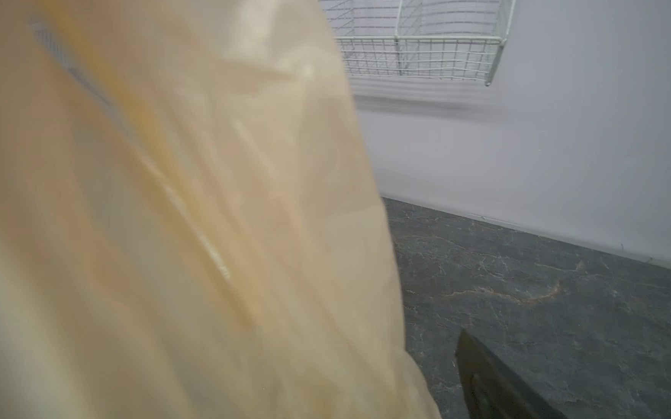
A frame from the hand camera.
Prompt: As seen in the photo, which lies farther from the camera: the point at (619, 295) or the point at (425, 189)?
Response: point at (425, 189)

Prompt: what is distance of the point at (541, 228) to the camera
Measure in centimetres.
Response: 48.0

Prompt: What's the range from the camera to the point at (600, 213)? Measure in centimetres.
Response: 42.6

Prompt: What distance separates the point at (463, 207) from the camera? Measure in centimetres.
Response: 52.8

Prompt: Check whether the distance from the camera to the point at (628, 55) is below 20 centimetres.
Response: no

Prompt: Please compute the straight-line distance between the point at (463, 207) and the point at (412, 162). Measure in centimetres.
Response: 13.6

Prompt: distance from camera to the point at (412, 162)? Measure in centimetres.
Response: 53.0

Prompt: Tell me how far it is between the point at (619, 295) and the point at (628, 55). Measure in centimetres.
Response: 31.0

